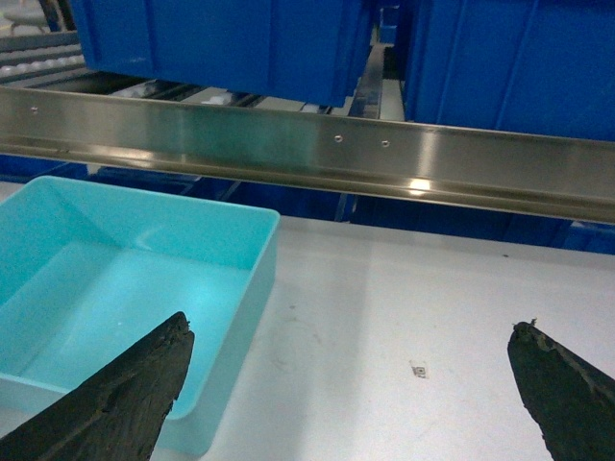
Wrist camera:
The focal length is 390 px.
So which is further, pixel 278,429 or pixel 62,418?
pixel 278,429
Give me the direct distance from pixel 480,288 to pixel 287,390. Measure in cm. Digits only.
28.4
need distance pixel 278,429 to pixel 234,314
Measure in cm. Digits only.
11.7
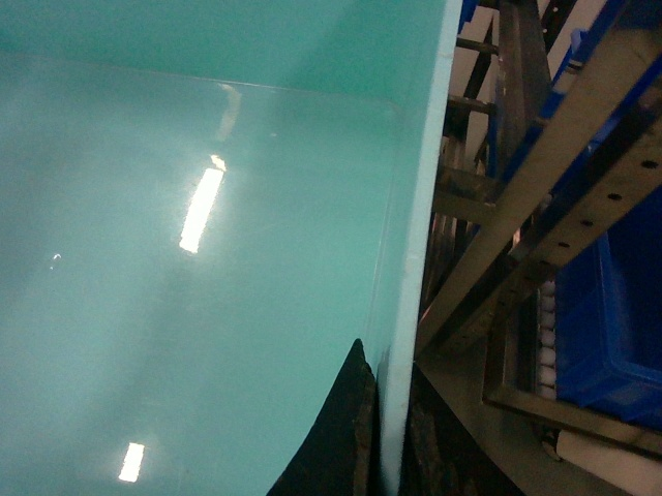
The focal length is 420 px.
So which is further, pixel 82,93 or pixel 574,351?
pixel 574,351
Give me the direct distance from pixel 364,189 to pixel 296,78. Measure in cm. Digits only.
6.6
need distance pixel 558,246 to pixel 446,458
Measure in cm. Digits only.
48.3
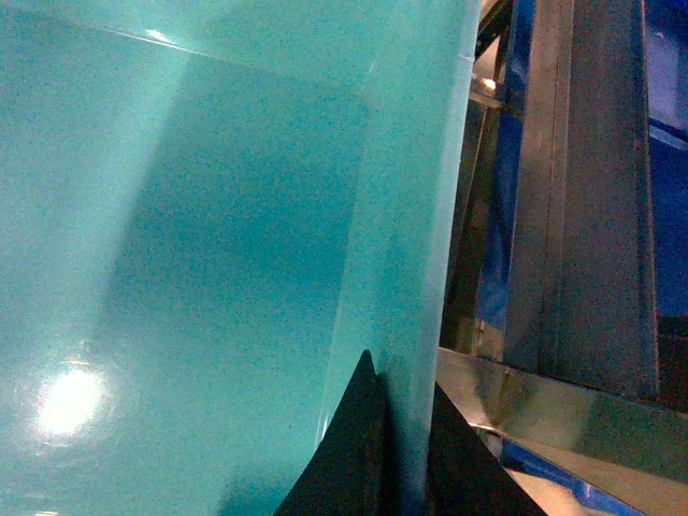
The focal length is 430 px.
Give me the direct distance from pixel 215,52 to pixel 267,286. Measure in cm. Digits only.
11.0
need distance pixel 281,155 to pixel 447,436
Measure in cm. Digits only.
14.5
